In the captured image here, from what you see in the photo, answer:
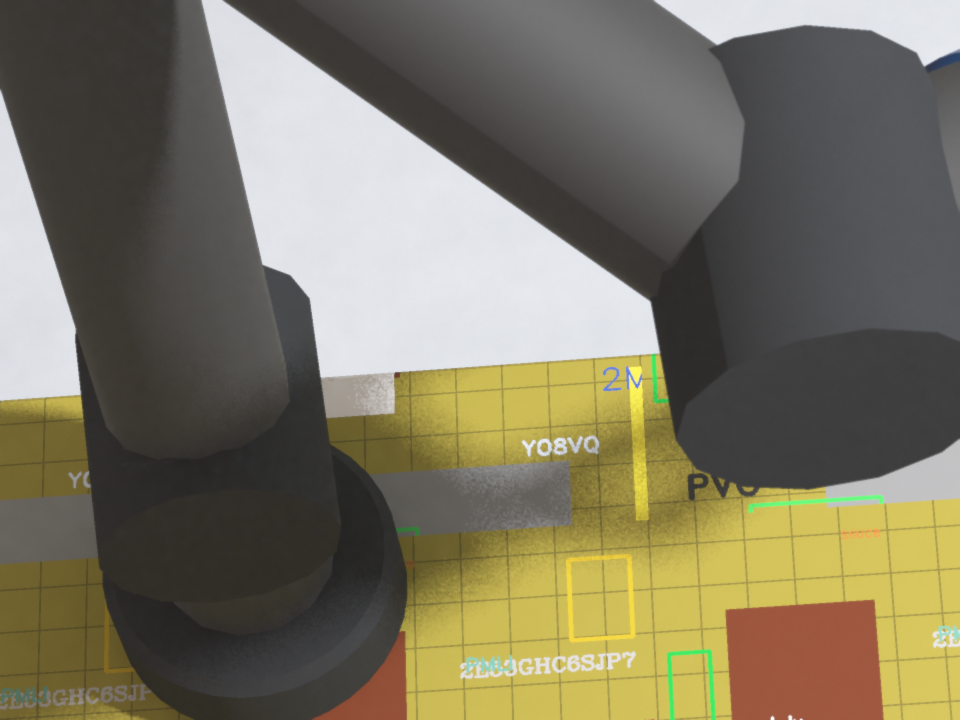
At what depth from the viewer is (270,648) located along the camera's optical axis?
1413 mm

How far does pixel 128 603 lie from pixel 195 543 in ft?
0.34

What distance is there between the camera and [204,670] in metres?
1.41

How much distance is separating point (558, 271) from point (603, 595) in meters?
1.10

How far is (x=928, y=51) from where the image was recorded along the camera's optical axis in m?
2.59

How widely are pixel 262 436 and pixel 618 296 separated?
1226 mm

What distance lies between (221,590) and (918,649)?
9.32 inches

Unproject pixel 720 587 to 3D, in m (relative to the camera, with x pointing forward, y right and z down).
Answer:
(1.446, 0.080, 0.076)

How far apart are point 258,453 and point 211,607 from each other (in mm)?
107

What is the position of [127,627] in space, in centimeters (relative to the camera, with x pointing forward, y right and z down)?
(142.3, -11.5, 8.8)

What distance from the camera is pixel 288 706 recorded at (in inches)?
55.90

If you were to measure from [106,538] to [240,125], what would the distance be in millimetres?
1310

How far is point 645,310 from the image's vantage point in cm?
252.4

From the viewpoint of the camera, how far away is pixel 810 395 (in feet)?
3.23

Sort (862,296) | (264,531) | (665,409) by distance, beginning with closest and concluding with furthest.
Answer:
(862,296)
(264,531)
(665,409)

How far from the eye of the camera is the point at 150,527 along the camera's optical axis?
51.77 inches

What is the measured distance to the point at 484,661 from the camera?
4.729 ft

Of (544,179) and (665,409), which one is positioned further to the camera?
(665,409)

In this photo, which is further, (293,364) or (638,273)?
(293,364)

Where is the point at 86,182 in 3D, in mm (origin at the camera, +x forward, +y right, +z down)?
(1167, -106, -48)

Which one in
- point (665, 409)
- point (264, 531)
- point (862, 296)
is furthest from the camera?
point (665, 409)

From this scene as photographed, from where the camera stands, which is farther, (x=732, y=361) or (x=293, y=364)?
(x=293, y=364)

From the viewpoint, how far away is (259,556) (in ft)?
4.40
